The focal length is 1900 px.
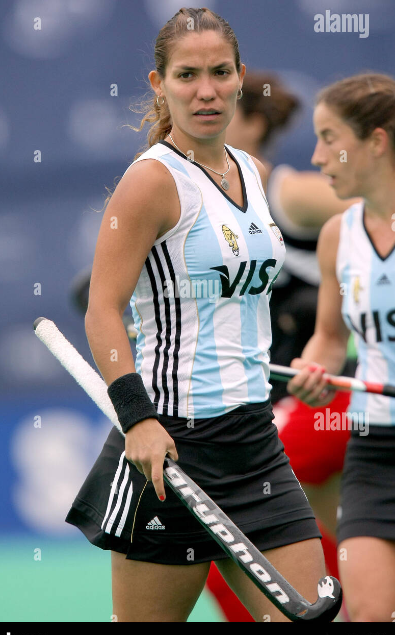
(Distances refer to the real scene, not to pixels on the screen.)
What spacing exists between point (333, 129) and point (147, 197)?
2.19m

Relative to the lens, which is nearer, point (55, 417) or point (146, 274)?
point (146, 274)

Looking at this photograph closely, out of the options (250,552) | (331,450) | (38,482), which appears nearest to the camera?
(250,552)

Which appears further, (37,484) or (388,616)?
(37,484)

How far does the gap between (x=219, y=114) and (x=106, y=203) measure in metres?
0.44

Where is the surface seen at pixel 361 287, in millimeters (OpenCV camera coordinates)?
(517, -96, 5994)

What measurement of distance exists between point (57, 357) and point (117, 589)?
730mm

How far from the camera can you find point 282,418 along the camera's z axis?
23.1 feet

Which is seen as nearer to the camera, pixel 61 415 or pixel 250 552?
pixel 250 552

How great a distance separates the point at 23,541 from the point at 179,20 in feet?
21.5

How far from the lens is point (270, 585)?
3929 mm

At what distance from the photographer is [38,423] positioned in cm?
1098

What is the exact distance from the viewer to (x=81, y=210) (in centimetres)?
1287

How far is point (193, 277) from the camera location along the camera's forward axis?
423 cm

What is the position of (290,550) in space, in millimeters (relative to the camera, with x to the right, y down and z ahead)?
(208, 519, 4240)

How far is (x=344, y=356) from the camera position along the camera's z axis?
21.6 ft

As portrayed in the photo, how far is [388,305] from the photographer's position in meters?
5.85

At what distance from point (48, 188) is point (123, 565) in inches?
346

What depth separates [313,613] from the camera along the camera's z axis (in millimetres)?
3936

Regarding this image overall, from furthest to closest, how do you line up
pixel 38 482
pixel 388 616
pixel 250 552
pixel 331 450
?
pixel 38 482 → pixel 331 450 → pixel 388 616 → pixel 250 552

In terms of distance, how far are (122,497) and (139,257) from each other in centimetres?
56

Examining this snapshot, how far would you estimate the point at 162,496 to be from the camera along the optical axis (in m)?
3.97
